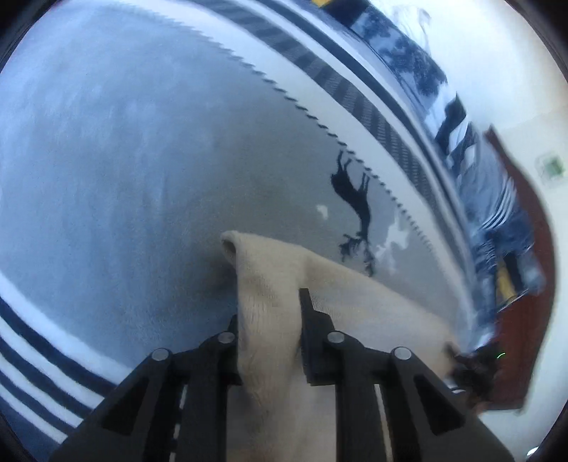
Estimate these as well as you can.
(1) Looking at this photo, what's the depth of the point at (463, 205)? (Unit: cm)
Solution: Approximately 69.2cm.
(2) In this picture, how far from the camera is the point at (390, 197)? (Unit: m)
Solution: Close to 0.246m.
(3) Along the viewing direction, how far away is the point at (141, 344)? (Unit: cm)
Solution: About 8.8cm.
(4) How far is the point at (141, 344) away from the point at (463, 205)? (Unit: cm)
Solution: Estimated: 106.9cm.
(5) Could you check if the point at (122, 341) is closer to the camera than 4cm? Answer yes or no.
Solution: No
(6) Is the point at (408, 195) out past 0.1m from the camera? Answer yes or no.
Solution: Yes
